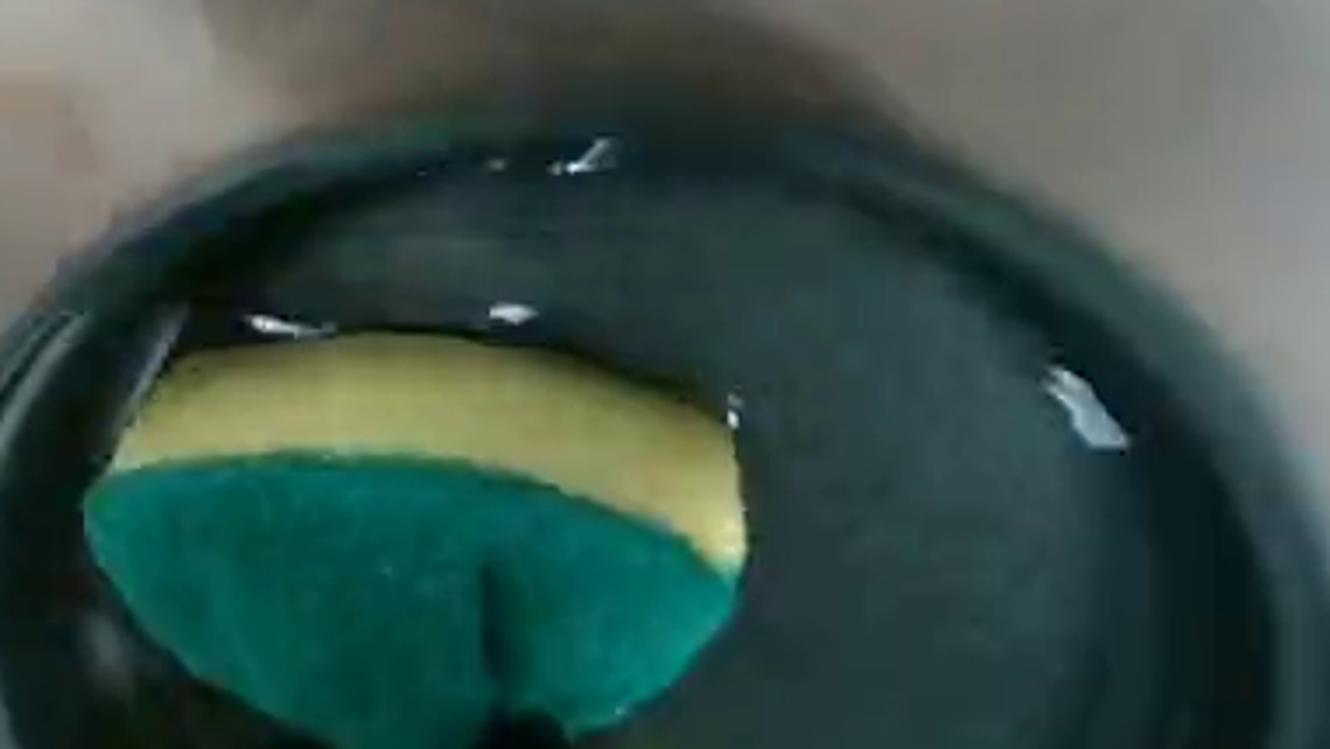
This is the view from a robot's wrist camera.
1. Is the black pan seen at (960, 558) farther from the camera than the sponge seen at (418, 558), or is it the other way around?
A. the black pan
B. the sponge
A. the black pan
2. Quick check: width of the sponge seen at (418, 558)?
A. 6.4 cm
B. 3.2 cm
A. 6.4 cm
3. The black pan seen at (960, 558) is how far from the sponge seen at (418, 558)?
A. 14.5 cm
B. 7.0 cm
B. 7.0 cm
